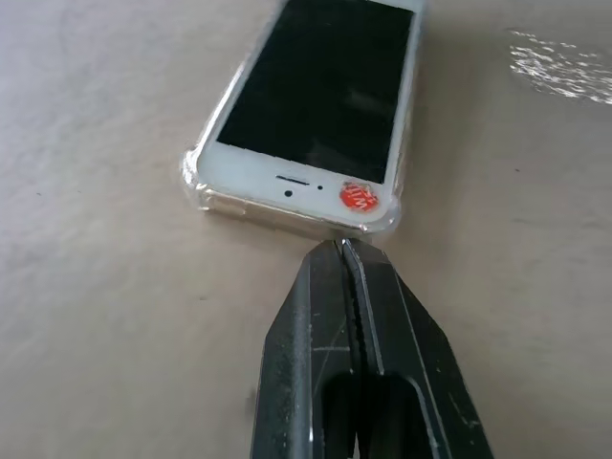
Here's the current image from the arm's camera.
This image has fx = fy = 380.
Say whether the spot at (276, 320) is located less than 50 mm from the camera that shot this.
No.

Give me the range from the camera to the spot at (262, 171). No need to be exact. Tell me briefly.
About 109 mm.

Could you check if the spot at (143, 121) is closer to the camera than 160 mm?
Yes.

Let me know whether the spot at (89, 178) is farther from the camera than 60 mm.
Yes.

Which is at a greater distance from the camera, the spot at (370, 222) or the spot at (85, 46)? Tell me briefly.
Probably the spot at (85, 46).

